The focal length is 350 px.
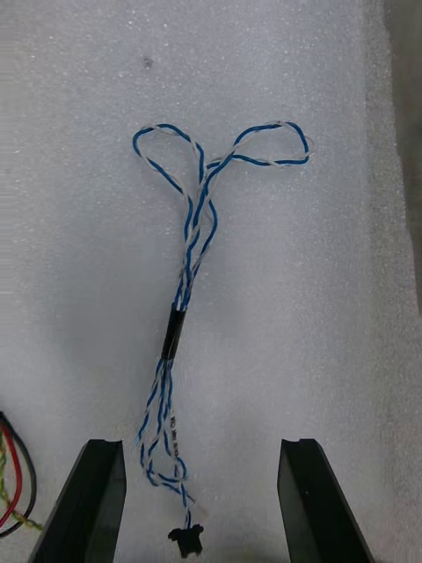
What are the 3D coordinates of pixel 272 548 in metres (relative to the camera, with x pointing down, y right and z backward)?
(0.127, 0.033, -0.163)

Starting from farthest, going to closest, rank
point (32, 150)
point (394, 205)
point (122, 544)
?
point (122, 544) → point (394, 205) → point (32, 150)

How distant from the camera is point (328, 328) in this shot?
0.135 metres

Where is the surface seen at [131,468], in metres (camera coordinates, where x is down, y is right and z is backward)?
(0.077, -0.030, -0.142)

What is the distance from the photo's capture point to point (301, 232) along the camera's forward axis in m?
0.123

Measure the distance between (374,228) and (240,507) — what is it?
0.436 ft

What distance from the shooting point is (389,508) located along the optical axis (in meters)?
0.167

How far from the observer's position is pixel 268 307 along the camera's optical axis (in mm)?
129

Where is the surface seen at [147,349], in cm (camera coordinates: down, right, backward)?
(2.5, -2.1, -12.8)

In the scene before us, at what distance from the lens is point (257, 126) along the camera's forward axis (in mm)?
111

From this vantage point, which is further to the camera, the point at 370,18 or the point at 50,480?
the point at 50,480

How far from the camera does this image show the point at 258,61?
10.6 centimetres

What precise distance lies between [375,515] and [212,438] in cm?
9.7

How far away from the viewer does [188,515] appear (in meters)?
0.153

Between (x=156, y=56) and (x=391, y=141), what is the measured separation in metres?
0.082

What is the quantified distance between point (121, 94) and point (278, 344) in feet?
0.332

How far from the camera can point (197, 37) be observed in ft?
0.333

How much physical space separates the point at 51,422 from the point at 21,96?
0.112 meters

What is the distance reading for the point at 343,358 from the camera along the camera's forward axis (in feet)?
0.459

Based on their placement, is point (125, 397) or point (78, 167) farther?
point (125, 397)

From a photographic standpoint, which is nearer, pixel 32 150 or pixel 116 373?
pixel 32 150

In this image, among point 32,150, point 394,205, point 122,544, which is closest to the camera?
point 32,150

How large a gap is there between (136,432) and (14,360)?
54 mm
